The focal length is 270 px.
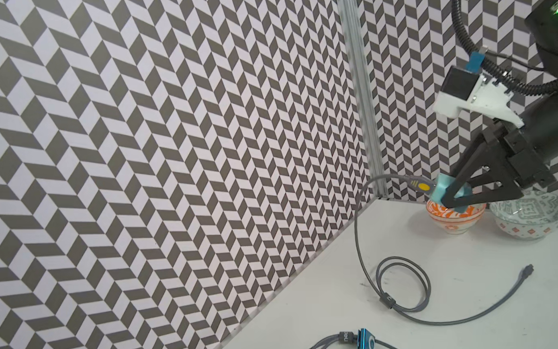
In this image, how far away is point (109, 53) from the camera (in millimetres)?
418

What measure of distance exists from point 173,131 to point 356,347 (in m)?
0.442

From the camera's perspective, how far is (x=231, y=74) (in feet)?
1.753

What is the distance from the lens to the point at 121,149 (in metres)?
0.428

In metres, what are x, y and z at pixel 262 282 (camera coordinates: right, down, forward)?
(-0.034, 0.232, 0.589)

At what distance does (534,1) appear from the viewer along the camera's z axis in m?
0.452

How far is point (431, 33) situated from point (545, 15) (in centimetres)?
37.4

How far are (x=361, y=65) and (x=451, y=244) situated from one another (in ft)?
1.514

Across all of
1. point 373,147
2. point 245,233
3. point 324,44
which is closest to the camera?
point 245,233

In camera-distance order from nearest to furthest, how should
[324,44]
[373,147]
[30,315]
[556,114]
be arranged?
[556,114] → [30,315] → [324,44] → [373,147]

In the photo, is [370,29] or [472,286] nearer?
[472,286]

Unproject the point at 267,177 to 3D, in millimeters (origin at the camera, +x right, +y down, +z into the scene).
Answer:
(-20, 10, 594)

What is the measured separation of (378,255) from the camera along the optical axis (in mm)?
565

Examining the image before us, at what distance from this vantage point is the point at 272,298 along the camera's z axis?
0.598 m

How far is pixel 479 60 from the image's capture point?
0.271 metres

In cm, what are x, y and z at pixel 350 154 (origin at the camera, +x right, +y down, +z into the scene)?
(20.4, -4.8, 75.8)

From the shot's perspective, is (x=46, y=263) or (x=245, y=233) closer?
(x=46, y=263)

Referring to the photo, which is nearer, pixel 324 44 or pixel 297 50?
pixel 297 50

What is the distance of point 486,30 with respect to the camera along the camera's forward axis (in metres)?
0.513

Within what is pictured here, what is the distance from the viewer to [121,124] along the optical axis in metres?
0.427

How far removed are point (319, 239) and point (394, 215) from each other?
0.205 meters

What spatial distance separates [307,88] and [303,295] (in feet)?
1.429

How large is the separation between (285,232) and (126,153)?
0.348 m
